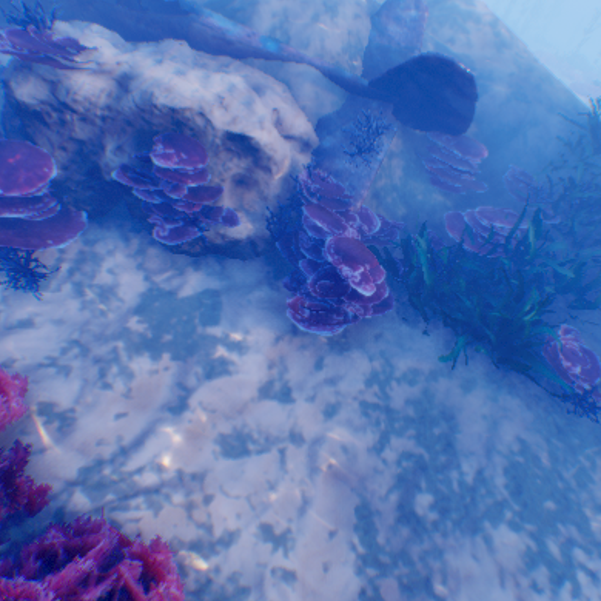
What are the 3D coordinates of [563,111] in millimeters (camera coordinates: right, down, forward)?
(5759, -4141, 9852)

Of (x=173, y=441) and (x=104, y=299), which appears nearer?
(x=173, y=441)

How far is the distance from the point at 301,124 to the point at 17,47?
3.86 m

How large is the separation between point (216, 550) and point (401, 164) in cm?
679

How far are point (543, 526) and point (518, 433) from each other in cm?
113

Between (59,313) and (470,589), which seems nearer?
(470,589)

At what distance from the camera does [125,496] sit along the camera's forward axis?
4.94 meters

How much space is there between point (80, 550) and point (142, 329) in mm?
3012

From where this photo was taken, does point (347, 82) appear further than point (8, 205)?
Yes

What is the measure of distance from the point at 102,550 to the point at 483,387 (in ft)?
15.6

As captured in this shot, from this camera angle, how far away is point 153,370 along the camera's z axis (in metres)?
6.28

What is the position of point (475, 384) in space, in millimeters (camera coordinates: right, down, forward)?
(2431, 1134, 6603)

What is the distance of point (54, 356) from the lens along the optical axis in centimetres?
599

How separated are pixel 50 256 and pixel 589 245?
337 inches

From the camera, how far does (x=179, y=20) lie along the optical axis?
8403 mm

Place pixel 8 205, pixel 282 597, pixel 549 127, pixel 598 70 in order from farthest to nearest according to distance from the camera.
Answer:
pixel 598 70, pixel 549 127, pixel 8 205, pixel 282 597

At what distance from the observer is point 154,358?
642 centimetres

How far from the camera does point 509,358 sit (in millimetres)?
6368

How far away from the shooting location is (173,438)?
5.67 m

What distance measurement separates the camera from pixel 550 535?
5.32 metres

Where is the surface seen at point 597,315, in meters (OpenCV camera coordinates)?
(4.92, 0.23, 7.60)

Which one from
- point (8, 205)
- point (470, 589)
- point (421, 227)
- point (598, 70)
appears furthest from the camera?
point (598, 70)

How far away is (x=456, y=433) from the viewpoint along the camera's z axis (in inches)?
243
